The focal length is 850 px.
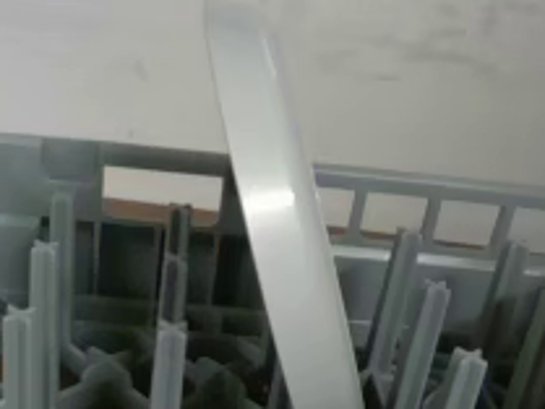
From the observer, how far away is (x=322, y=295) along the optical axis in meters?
0.271

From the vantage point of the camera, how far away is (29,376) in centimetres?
30.3

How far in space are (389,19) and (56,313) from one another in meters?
0.366

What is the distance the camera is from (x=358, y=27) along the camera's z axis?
62.8cm

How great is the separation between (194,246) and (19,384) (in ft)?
0.481

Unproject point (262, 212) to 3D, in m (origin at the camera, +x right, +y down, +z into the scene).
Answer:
(-0.004, 0.003, 0.266)

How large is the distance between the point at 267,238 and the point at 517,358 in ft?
0.640

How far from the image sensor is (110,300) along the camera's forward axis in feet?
1.393

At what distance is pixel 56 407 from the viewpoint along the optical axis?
361 millimetres

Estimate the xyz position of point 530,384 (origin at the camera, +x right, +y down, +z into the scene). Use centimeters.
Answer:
(12.0, 8.5, 39.8)

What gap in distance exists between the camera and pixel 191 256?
428 mm

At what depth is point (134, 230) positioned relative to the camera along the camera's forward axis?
1.385 ft

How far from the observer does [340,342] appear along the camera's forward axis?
0.273 m

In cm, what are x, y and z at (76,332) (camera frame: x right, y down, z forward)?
(-9.8, 6.4, 41.2)

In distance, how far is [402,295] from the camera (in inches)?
15.74
